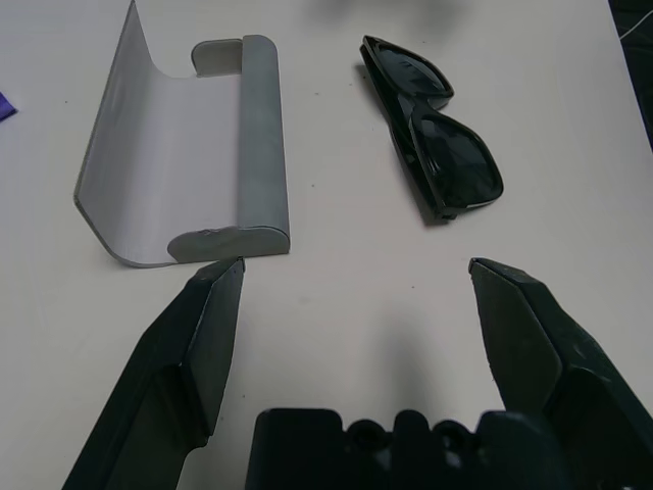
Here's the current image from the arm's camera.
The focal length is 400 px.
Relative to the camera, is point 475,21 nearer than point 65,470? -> no
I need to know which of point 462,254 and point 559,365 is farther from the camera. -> point 462,254
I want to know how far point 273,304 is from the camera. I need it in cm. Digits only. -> 18.2
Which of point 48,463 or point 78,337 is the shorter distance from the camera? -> point 48,463
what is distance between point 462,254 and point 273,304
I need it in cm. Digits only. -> 9.3
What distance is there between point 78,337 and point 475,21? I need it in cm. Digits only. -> 33.0
